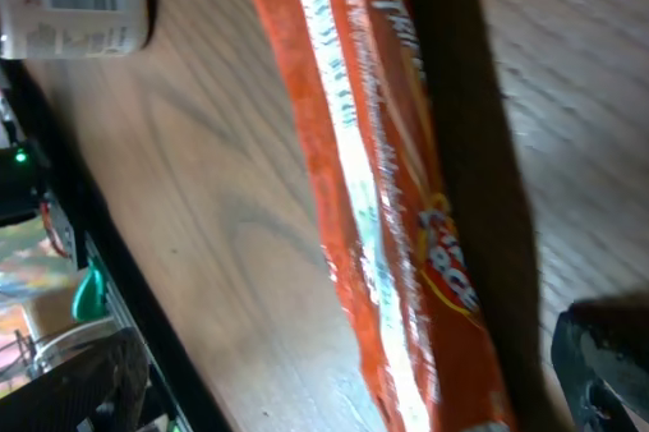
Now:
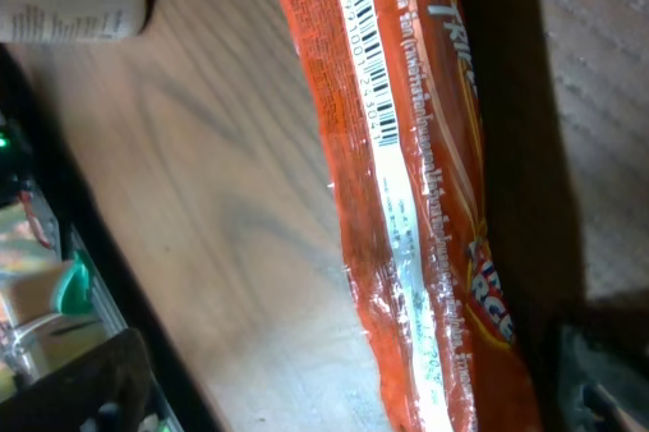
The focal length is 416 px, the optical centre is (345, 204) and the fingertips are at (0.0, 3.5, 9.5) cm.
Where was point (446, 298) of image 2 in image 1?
[403, 265]
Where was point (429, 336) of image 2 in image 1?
[392, 303]
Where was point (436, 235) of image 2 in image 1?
[392, 207]
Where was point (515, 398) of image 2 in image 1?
[477, 360]
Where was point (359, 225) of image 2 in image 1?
[331, 206]
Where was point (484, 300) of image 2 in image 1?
[444, 271]
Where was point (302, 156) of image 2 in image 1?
[289, 152]
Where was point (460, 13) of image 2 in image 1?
[406, 8]
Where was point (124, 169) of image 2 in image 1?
[134, 176]
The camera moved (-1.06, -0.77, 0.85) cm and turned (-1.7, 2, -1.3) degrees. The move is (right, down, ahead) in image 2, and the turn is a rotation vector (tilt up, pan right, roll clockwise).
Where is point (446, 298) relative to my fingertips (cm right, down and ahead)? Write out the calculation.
In image 1: (403, 265)
Lens distortion: small
Without the rotation = (403, 265) rotated by (1.7, -2, 1.3) degrees = (387, 253)
Parallax in x = 387 - 446 = -59 px
Pixels from centre = 387 - 345 = 42 px
Depth = (focal length * move right - pixels from centre * move ahead) / parallax = (416 * (-1.06) - 42 * 0.85) / (-59) = (-440.96 - 35.7) / (-59) = -476.66 / (-59) = 8.1 cm
Right of the camera = (x - centre x) * depth / focal length = (446 - 345) * 8.1 / 416 = 2.0 cm
Down from the camera = (y - centre y) * depth / focal length = (298 - 204) * 8.1 / 416 = 1.8 cm
Offset = (right, down, depth) - fingertips = (2.0, 1.8, 8.1) - (0.0, 3.5, 9.5) = (2.0, -1.7, -1.4) cm
Is that point where the fingertips would close? no
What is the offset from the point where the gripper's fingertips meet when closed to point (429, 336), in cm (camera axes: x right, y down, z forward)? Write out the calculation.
In image 1: (392, 303)
Lens distortion: small
Without the rotation = (392, 303) rotated by (1.7, -2, 1.3) degrees = (375, 291)
Parallax in x = 375 - 429 = -54 px
Pixels from centre = 375 - 345 = 30 px
Depth = (focal length * move right - pixels from centre * move ahead) / parallax = (416 * (-1.06) - 30 * 0.85) / (-54) = (-440.96 - 25.5) / (-54) = -466.46 / (-54) = 8.6 cm
Right of the camera = (x - centre x) * depth / focal length = (429 - 345) * 8.6 / 416 = 1.7 cm
Down from the camera = (y - centre y) * depth / focal length = (336 - 204) * 8.6 / 416 = 2.7 cm
Offset = (right, down, depth) - fingertips = (1.7, 2.7, 8.6) - (0.0, 3.5, 9.5) = (1.7, -0.8, -0.9) cm
Is that point where the fingertips would close? maybe
